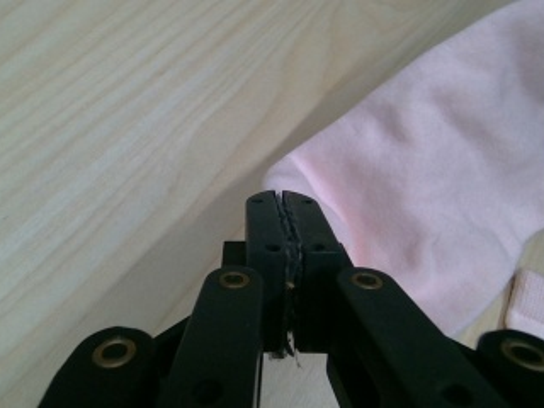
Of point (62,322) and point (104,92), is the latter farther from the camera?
Yep.

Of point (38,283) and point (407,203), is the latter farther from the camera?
Yep.

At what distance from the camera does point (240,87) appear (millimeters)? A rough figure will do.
162

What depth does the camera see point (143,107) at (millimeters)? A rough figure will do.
146

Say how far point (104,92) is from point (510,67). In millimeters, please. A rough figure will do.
155

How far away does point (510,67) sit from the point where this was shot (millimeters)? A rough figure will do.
141

